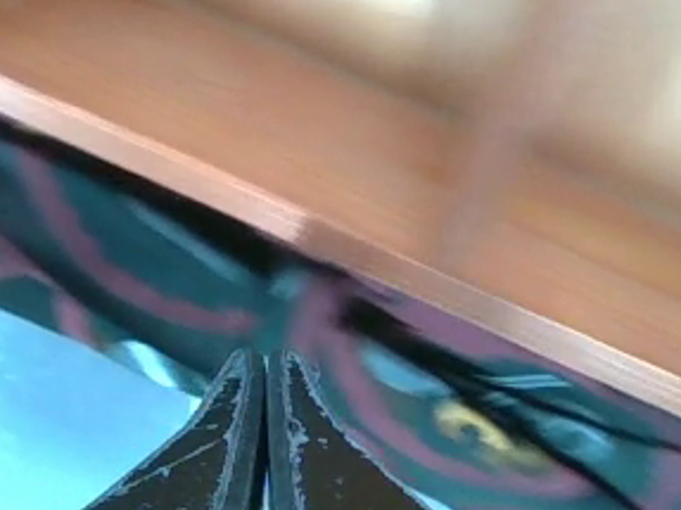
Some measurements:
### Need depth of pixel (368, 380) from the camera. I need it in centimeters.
19.2cm

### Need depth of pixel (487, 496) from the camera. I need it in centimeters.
20.7cm

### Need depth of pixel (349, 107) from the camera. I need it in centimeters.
16.4cm

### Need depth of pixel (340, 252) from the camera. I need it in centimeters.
13.8cm

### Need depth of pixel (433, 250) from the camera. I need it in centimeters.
13.8cm

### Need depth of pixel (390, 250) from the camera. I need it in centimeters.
13.6cm

